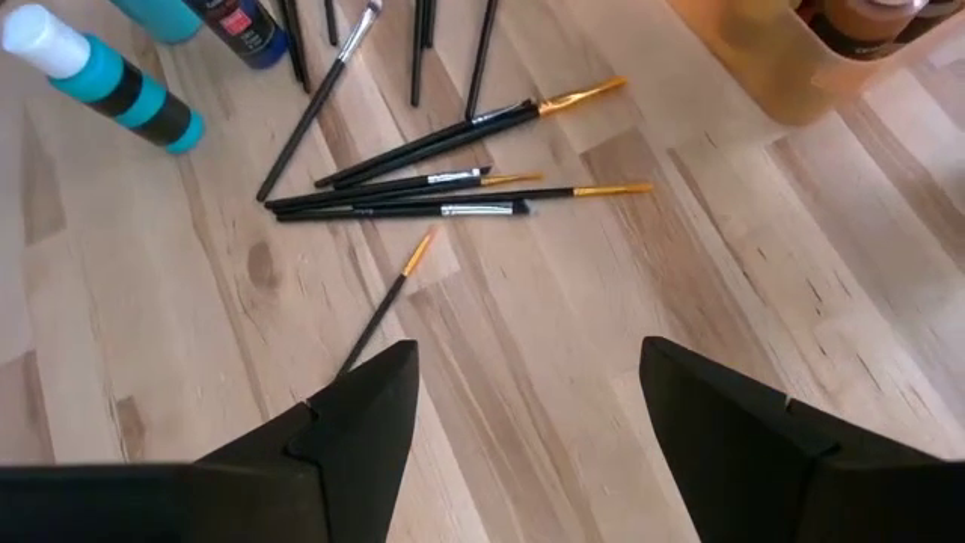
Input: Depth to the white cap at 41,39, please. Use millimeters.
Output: Estimated at 229 mm.
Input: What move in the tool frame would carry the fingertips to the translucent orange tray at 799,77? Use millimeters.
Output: Move the gripper 134 mm right, 61 mm up and 151 mm forward.
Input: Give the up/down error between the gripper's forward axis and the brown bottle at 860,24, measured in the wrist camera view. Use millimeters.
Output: Estimate: 81 mm up.
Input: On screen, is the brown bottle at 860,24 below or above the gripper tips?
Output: In the photo, the brown bottle at 860,24 is above the gripper tips.
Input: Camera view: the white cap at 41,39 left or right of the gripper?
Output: That's left.
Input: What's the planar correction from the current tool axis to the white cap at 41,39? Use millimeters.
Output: Aligning the claw with the white cap at 41,39 in the gripper's frame takes 224 mm left and 77 mm up.
